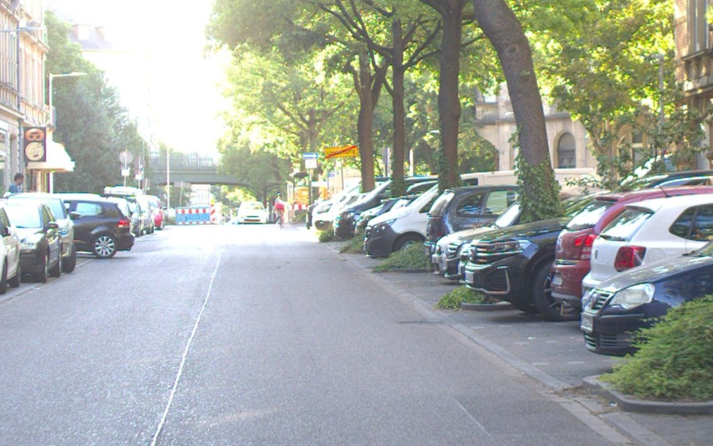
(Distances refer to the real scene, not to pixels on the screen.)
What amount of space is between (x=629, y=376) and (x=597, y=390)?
2.76ft

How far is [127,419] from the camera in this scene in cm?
1399

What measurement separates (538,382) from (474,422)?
10.4 ft

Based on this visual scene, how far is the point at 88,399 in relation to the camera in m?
15.5

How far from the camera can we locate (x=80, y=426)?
45.1 ft

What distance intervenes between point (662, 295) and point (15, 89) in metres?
59.7

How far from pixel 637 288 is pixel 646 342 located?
6.51ft

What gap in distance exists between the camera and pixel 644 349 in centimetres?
1509

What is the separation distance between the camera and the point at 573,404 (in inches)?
584

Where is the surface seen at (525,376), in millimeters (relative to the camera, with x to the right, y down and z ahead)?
(1438, 1302, 17496)

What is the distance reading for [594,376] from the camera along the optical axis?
17.1m

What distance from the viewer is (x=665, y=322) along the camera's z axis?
16.3 m

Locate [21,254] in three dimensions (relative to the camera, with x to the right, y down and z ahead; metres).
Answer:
(-5.37, 0.51, 32.77)

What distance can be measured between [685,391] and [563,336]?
7.67 meters

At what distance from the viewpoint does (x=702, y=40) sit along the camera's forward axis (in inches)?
1972

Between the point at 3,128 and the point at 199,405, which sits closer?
the point at 199,405

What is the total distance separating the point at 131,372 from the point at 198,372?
618 mm

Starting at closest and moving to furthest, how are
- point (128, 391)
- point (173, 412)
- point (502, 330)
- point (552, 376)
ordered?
point (173, 412), point (128, 391), point (552, 376), point (502, 330)

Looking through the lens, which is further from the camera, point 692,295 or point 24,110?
point 24,110

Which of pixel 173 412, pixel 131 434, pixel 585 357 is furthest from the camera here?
pixel 585 357

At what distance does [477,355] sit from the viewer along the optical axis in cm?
1980

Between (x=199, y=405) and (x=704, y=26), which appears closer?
(x=199, y=405)

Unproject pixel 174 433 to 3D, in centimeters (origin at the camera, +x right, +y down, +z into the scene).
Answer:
(-117, 134, 1314)
